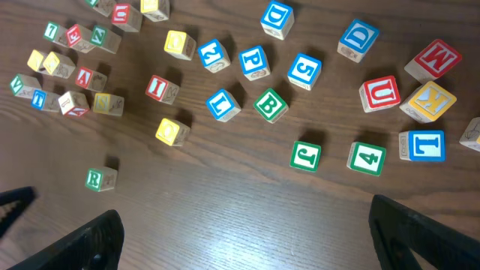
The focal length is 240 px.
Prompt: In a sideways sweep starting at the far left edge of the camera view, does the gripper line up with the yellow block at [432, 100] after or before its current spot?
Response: after

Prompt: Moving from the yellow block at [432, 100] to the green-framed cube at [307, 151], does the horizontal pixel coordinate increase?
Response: no

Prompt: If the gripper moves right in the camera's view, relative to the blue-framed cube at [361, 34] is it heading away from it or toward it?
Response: toward it

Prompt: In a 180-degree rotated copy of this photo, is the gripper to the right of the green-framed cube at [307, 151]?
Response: yes

